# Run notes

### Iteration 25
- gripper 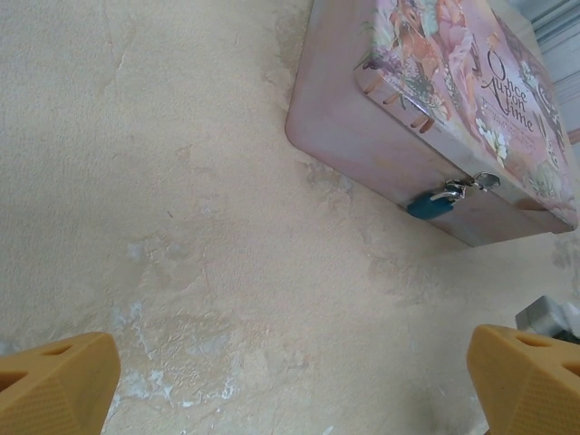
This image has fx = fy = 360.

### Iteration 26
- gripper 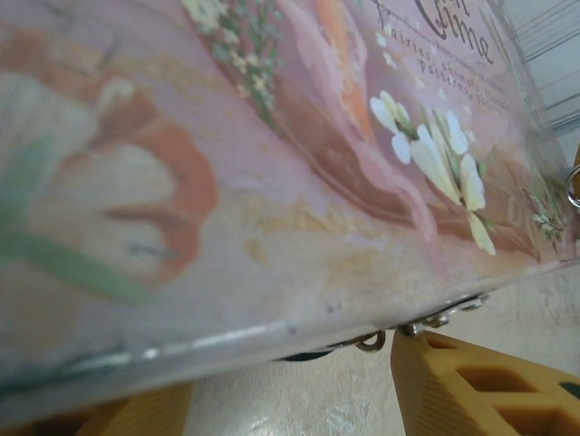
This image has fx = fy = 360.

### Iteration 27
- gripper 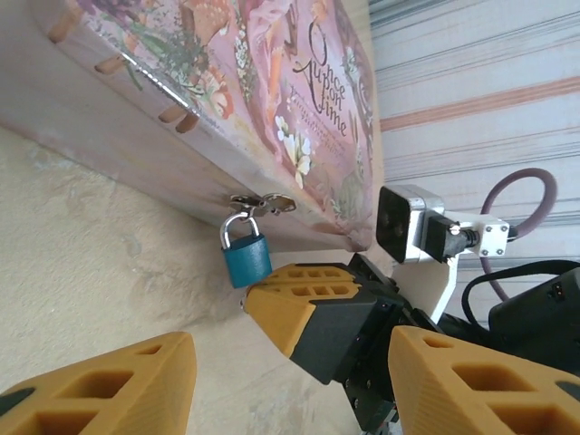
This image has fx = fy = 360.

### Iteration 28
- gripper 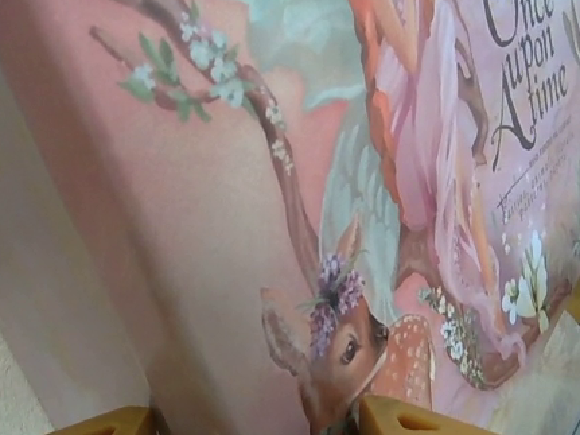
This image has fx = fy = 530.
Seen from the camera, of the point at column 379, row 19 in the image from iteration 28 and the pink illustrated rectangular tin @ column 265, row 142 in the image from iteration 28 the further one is the point at column 379, row 19 in the image from iteration 28.
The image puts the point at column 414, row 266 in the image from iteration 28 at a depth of 11 cm.
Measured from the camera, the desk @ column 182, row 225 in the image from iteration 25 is 19 cm away.
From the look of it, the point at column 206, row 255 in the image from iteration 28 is 6 cm from the camera.
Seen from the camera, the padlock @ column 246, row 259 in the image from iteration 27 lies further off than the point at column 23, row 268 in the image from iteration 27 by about 4 cm.
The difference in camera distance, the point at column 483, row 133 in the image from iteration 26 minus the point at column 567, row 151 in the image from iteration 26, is -41 cm.
